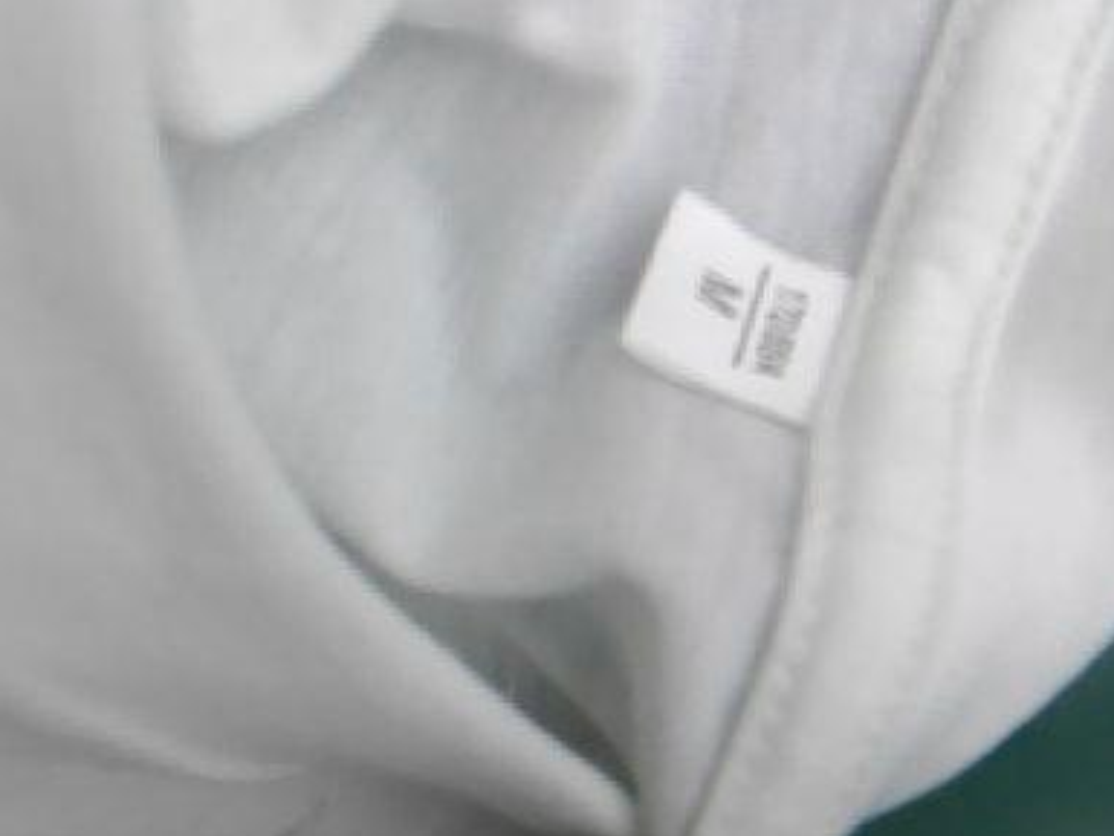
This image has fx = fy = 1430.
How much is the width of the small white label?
1.3 centimeters

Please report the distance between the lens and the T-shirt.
9.0 centimeters

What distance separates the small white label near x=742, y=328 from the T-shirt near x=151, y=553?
4.0 centimeters

